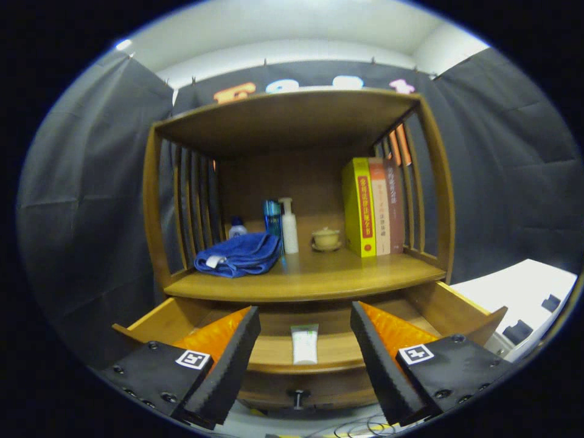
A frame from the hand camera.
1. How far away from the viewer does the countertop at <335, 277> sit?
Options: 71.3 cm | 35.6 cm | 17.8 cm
35.6 cm
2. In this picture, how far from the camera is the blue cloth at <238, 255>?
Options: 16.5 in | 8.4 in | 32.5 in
16.5 in
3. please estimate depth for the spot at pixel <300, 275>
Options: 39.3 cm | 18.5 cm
39.3 cm
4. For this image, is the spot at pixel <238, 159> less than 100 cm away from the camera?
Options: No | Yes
Yes
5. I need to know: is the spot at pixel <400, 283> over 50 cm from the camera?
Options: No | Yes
No
